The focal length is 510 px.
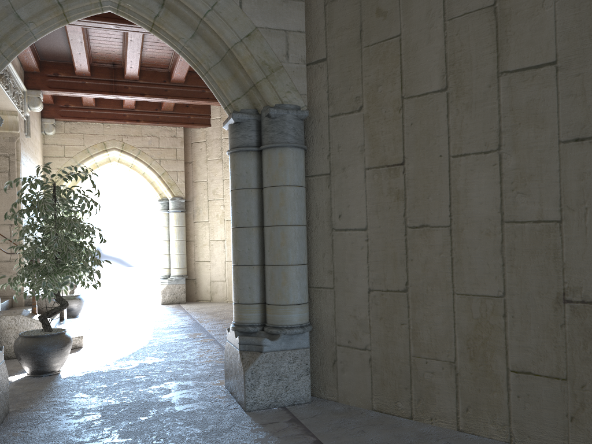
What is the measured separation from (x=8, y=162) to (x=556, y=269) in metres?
5.84

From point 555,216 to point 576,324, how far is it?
464mm

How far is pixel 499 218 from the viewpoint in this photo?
93.5 inches

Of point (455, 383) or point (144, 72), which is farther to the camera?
point (144, 72)

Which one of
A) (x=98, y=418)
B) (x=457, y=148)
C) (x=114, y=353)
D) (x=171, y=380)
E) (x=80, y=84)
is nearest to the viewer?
(x=457, y=148)

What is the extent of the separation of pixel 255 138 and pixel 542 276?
1.75 metres

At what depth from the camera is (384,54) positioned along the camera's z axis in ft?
9.10

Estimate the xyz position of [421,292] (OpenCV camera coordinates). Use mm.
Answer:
(651, 240, 2653)

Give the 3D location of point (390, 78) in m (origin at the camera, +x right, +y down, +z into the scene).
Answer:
(0.51, -0.90, 2.75)

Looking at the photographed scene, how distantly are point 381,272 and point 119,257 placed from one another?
26.7 ft

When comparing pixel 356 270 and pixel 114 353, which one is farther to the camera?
pixel 114 353

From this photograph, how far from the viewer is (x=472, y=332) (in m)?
2.47

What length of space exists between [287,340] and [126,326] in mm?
3764

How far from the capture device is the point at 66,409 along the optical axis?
3046 mm

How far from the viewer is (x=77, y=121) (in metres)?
7.98

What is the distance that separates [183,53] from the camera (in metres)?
3.04

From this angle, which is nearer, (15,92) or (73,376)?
(73,376)

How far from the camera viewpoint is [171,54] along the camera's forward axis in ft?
20.8

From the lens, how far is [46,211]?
375cm

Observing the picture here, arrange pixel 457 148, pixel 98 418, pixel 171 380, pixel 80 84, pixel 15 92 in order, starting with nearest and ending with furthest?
pixel 457 148 < pixel 98 418 < pixel 171 380 < pixel 15 92 < pixel 80 84

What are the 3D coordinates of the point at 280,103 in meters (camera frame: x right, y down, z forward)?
(-0.09, -0.84, 3.01)

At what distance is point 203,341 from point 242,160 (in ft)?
8.30

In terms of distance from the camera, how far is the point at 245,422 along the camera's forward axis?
274 centimetres
